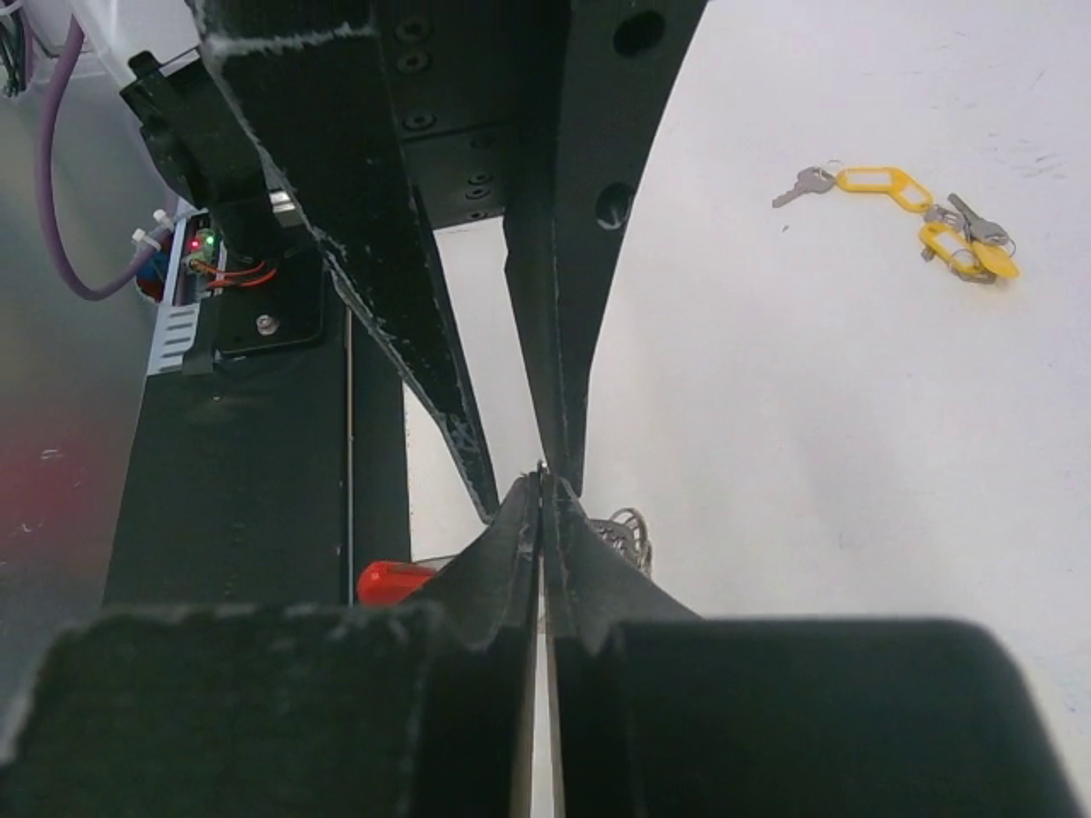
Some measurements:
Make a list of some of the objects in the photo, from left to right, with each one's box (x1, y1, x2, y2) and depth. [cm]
key with yellow tag: [835, 167, 932, 213]; 46.7 cm
key with yellow tag: [919, 222, 997, 283]; 44.2 cm
key with yellow tag: [948, 194, 1019, 279]; 44.0 cm

